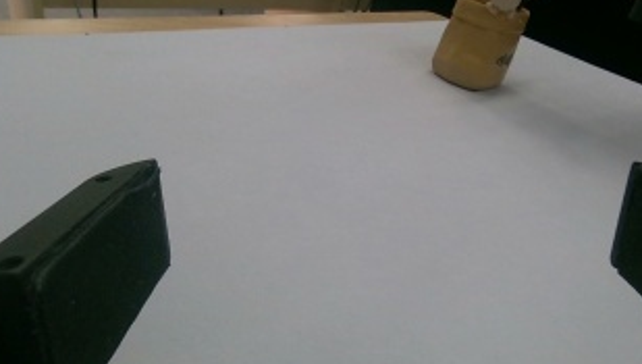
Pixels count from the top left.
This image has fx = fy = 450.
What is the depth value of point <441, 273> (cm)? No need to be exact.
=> 22 cm
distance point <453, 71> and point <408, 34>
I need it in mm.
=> 156 mm
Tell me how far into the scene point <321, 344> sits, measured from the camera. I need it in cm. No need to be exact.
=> 17 cm
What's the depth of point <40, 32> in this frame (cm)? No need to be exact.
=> 40 cm
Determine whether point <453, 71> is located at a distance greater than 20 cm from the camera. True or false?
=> true
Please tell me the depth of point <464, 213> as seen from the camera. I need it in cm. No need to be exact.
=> 26 cm
